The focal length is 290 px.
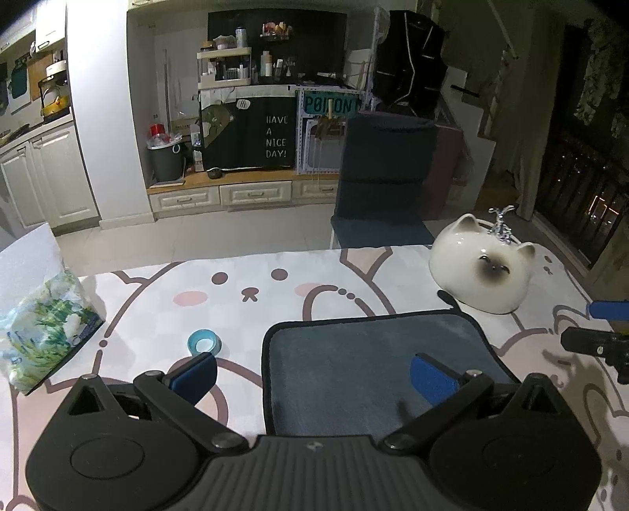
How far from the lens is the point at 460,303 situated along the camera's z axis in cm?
41.7

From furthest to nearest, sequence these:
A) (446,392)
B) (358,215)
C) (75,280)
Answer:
(358,215) → (75,280) → (446,392)

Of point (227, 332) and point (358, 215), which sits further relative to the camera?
point (358, 215)

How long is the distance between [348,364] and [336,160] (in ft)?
5.85

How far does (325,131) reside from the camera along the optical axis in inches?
65.75

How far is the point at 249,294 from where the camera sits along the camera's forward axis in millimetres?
399

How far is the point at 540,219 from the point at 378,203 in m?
2.27

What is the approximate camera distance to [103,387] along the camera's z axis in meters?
0.08

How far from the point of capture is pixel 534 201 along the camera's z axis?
219.3cm

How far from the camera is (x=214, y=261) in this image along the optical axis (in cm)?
44.2

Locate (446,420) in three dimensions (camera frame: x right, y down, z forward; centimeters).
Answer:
(3.5, 3.6, 6.7)

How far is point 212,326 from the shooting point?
356 mm

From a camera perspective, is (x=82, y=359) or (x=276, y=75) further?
(x=276, y=75)

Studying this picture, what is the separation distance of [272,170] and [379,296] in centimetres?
171.2

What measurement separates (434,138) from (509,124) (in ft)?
6.63

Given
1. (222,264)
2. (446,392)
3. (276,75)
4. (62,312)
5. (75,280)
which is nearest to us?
(446,392)

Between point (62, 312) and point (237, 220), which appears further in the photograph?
point (237, 220)

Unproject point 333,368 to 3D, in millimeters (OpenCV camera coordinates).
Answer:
(22, 91, 317)

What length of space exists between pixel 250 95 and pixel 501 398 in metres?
1.90

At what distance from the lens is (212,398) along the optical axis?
11.35 inches

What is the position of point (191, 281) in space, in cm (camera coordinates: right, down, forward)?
(-18.1, -0.8, 40.9)

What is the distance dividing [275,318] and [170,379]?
274 millimetres

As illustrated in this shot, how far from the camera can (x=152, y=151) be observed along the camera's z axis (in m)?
1.57
